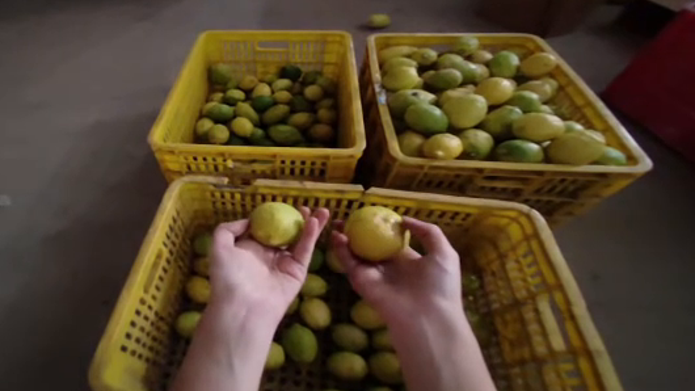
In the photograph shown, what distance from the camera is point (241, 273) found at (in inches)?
12.18

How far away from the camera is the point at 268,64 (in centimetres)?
97.9

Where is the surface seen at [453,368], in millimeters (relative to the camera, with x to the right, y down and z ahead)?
(60, 144, 325)

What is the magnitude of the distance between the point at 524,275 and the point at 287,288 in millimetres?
423

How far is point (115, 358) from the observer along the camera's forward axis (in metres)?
0.435

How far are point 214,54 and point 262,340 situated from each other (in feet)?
2.873

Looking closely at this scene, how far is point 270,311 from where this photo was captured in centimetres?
30.8

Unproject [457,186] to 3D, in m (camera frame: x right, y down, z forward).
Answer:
(0.165, -0.026, 0.755)

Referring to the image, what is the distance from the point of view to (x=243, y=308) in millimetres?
297

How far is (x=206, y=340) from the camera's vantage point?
0.287 metres

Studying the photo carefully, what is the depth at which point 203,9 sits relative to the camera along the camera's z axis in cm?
142.9

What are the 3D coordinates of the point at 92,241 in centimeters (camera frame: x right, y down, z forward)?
(-51.3, 13.1, 77.1)

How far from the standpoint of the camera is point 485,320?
28.78 inches

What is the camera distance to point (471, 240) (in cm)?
76.0
